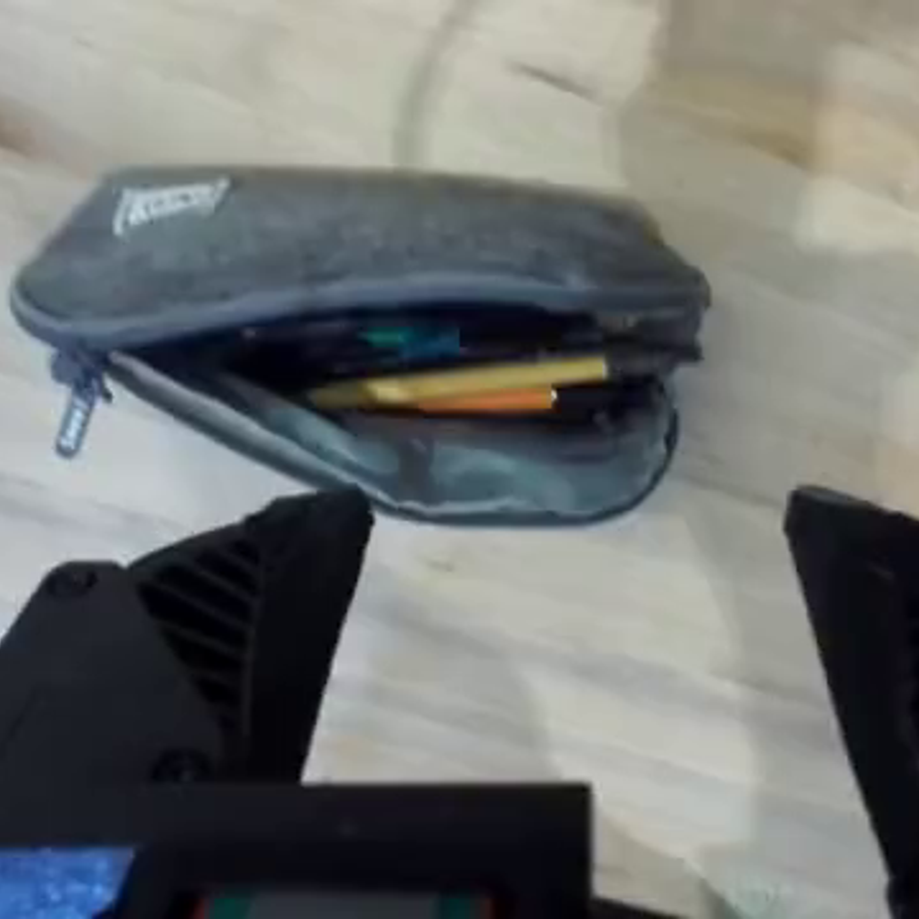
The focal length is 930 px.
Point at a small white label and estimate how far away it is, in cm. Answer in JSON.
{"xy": [149, 205], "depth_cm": 31.6}
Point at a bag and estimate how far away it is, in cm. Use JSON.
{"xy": [213, 269], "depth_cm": 28.0}
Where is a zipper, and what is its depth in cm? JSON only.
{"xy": [77, 366], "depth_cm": 29.4}
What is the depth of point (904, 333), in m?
0.372
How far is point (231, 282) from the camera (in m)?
0.276
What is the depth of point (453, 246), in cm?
27.7
